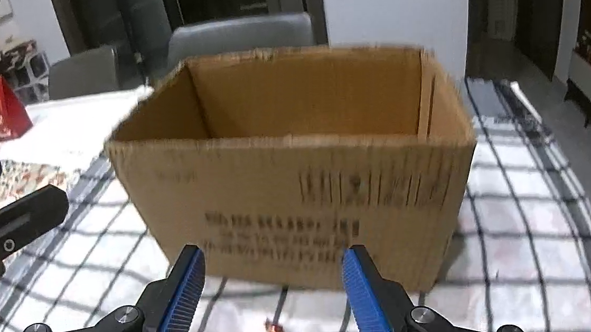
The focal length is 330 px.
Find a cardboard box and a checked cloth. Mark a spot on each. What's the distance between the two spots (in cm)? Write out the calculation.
Cardboard box: pixel (273, 161), depth ≈ 17.1 cm
Checked cloth: pixel (528, 256), depth ≈ 22.4 cm
Gap across the image ≈ 25.1 cm
Depth gap = 22.4 − 17.1 = 5.3 cm
Straight-line distance = √(gap across the image² + depth gap²) = √(25.1² + 5.3²) = 25.7 cm
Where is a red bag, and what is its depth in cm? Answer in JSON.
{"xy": [6, 116], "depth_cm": 65.8}
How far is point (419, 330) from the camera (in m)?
0.07
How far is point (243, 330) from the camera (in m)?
0.24
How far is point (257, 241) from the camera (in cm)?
22.2
